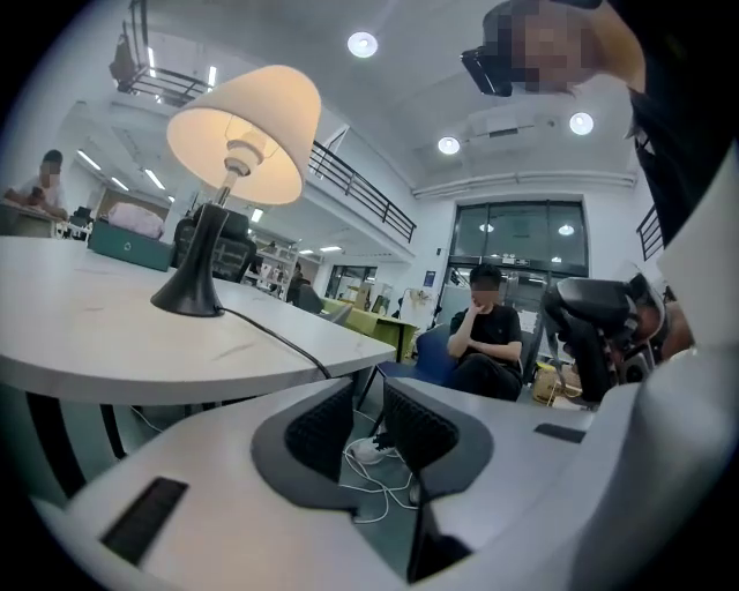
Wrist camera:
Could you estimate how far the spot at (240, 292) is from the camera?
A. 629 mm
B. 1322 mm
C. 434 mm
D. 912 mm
C.
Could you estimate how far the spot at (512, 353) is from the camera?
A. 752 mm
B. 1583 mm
A.
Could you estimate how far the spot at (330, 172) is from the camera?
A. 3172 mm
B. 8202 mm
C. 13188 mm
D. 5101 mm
A.
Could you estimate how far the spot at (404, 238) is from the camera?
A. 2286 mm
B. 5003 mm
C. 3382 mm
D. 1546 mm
B.
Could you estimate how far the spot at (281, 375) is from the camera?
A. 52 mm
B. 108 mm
B.
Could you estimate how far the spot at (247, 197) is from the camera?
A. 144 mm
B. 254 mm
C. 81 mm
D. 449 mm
B.
